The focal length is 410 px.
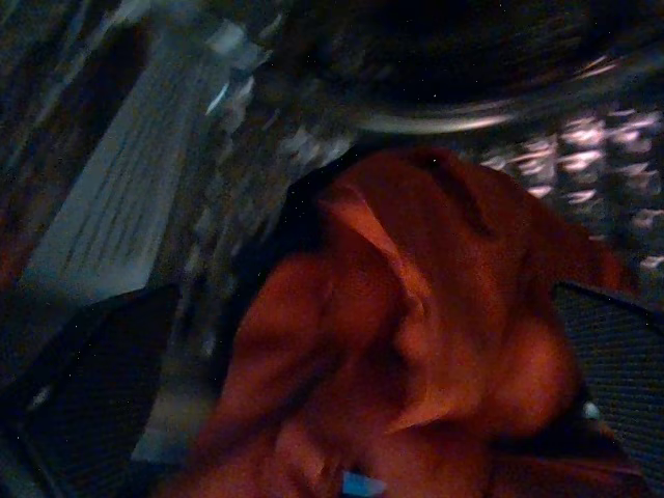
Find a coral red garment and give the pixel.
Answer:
(415, 333)

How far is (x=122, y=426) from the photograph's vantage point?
72mm

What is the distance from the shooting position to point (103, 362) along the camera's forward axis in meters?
0.067

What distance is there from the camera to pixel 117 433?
7.1cm

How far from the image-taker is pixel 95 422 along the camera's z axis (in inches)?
2.55

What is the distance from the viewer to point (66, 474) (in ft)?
0.193

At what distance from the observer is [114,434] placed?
2.75 inches

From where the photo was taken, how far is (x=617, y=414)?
7.2cm

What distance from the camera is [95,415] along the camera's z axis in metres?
0.065
